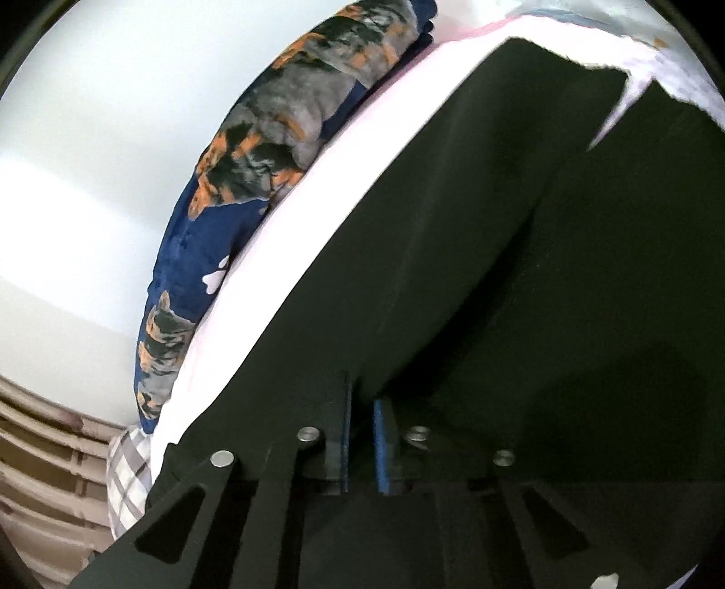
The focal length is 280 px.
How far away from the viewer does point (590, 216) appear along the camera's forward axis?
0.093 metres

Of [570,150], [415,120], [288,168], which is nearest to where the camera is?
[570,150]

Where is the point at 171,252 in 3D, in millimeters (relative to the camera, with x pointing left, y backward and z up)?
(287, -346, 83)

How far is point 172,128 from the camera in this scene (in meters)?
0.309

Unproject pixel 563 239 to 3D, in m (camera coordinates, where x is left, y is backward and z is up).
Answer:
(-0.093, -0.101, 0.031)

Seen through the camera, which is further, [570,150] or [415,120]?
[415,120]

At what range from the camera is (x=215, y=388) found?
0.314 m

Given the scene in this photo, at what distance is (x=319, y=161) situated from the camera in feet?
1.030

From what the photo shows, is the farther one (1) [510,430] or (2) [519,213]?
(2) [519,213]

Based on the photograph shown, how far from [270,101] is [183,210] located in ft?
0.637

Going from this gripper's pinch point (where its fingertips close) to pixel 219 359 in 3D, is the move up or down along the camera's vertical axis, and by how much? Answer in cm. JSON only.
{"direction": "down", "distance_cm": 3.2}

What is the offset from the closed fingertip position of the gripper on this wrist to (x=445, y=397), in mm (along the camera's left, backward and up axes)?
(-36, 15, -3)

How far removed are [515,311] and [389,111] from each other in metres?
0.260

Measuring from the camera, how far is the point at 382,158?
221mm

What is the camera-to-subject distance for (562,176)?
4.25 inches

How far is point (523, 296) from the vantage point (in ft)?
0.351

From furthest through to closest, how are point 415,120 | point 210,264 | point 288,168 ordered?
point 210,264 > point 288,168 > point 415,120

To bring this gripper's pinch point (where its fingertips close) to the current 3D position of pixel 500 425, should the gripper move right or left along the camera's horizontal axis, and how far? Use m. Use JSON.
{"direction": "right", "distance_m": 0.055}

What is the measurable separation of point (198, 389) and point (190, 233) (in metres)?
0.234

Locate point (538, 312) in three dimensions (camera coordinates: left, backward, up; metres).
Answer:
(-0.075, -0.101, -0.002)

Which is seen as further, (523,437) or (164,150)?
(164,150)

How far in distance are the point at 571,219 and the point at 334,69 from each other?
301 mm

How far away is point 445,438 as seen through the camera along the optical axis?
7.7 centimetres

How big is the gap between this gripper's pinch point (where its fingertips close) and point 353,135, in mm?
280

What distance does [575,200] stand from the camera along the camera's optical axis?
0.101 metres

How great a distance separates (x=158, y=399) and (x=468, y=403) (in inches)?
26.41
